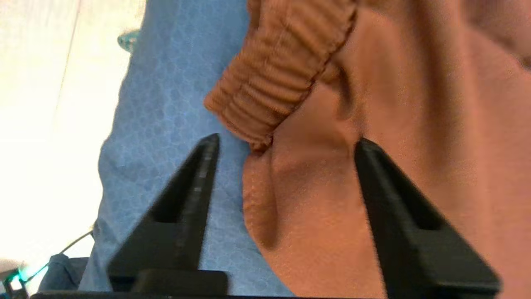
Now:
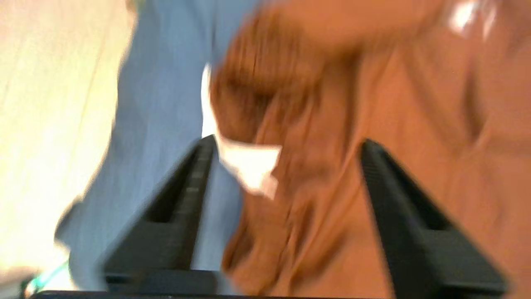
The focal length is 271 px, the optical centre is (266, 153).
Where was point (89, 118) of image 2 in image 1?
[69, 86]
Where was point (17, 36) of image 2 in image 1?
out of view
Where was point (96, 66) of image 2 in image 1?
[72, 18]
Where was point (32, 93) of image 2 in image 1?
out of view
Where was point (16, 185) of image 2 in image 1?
out of view
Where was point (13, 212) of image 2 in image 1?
out of view
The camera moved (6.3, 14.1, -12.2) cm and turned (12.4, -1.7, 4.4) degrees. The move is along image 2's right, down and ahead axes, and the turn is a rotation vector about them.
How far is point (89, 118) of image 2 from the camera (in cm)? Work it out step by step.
Match in image 1: (69, 86)
Lens distortion: small
Corrected for the turn = (69, 86) rotated by (-12.4, 1.7, -4.4) degrees = (83, 161)
Shift in y = 161 − 118 = 43 px
Pixels from centre = 161 − 153 = 8 px
Depth = (focal length × move down − pixels from centre × move ahead) ÷ shift = (271 × 14.1 − 8 × (-12.2)) ÷ 43 = (3821.1 − (-97.6)) ÷ 43 = 3918.7 ÷ 43 = 91.1 cm
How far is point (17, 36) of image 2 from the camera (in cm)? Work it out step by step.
Match in image 1: out of view, so can't triangulate
Estimated depth ≈ 89.4 cm
